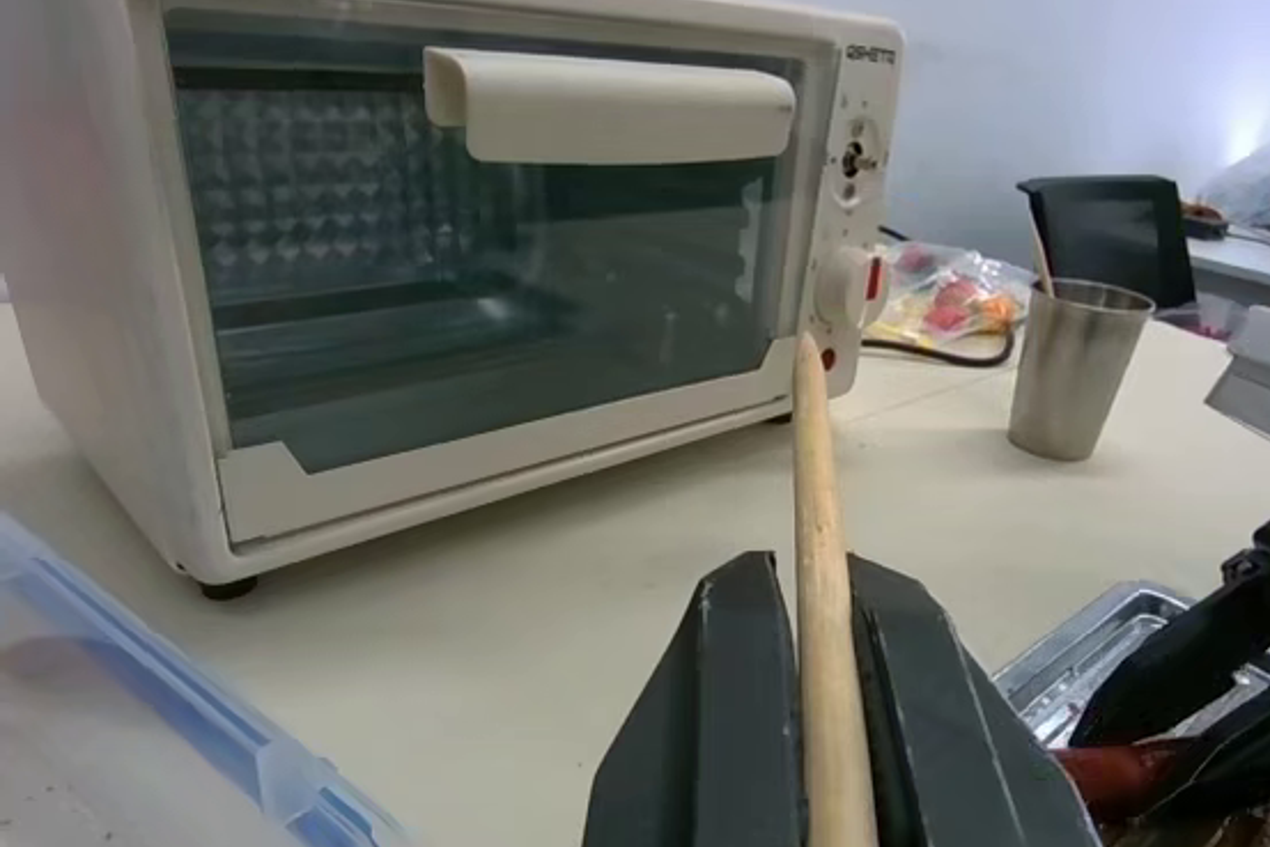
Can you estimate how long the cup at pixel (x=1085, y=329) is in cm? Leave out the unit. 10
